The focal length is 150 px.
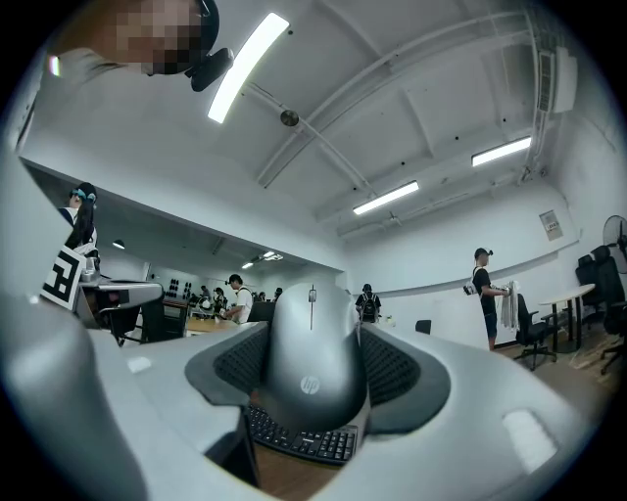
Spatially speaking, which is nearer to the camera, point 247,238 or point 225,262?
point 247,238

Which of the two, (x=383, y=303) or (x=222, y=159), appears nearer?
(x=222, y=159)

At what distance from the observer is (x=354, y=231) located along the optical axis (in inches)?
159.48

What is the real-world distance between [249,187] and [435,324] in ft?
15.88

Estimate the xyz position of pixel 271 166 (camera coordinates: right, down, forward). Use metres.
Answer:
(-0.785, -1.578, 2.559)

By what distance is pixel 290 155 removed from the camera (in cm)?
233.5

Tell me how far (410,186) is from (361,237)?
2346mm

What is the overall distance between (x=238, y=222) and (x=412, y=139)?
3.28 m

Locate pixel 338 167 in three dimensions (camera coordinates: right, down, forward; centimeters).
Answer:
(48.2, -154.6, 257.4)

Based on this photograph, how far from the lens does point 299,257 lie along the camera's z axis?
3.17 m

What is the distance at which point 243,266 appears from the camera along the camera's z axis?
620.8 cm

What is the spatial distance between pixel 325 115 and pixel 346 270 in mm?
3684

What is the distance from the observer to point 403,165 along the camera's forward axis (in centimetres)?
235.4

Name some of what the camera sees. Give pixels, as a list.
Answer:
- mouse [312,368]
- keyboard [300,443]

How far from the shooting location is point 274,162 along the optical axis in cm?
249.3

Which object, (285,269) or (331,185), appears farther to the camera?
(285,269)

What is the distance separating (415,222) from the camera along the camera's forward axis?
3.20 meters

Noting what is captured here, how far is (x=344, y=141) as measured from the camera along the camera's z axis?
6.840 feet
